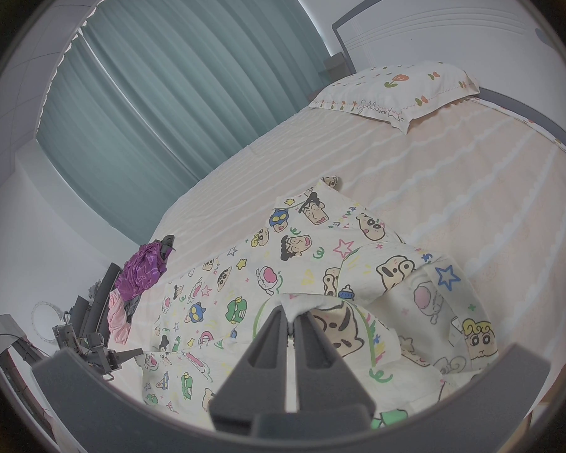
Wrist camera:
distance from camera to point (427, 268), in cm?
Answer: Point (427, 268) sits about 13.3 centimeters away.
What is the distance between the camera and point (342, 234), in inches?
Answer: It's about 8.3 inches away.
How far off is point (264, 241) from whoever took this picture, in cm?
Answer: Around 30.5 centimeters.
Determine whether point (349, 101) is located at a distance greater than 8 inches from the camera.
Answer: Yep.
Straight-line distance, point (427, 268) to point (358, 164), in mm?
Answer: Roughly 246 millimeters in a straight line.
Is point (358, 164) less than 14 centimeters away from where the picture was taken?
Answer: Nope.
